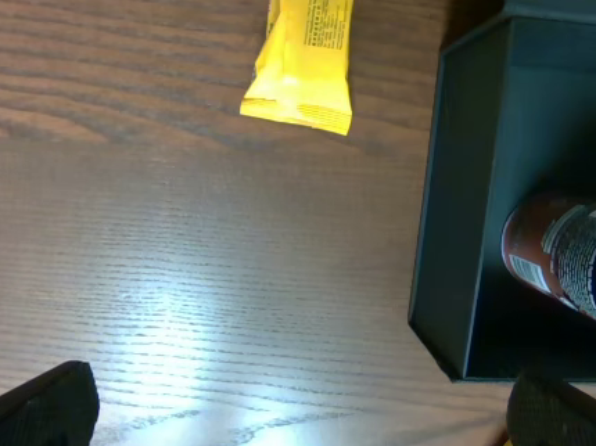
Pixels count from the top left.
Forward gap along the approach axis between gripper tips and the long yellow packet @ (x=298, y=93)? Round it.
8 inches.
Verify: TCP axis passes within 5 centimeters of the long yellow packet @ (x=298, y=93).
Yes.
